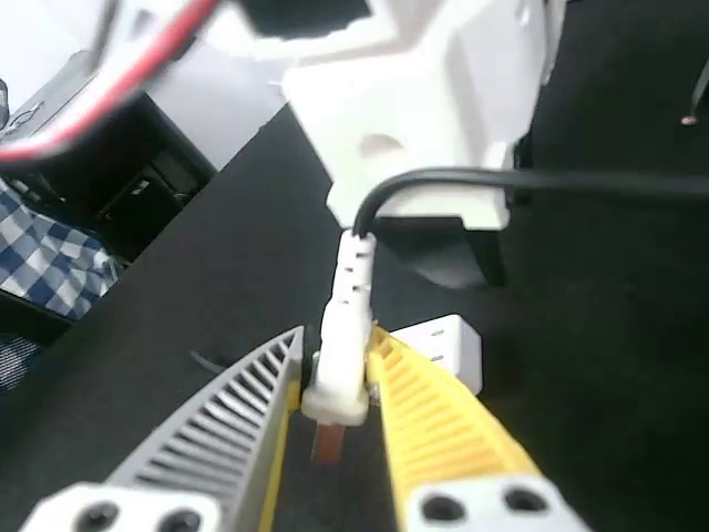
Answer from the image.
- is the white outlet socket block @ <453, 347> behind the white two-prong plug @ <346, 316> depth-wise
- Yes.
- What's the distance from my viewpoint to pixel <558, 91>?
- Approx. 30.2 centimetres.
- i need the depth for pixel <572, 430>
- Approx. 18.3 centimetres.
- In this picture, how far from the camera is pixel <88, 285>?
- Approx. 79.1 centimetres.
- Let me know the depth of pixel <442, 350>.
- Approx. 20.3 centimetres.
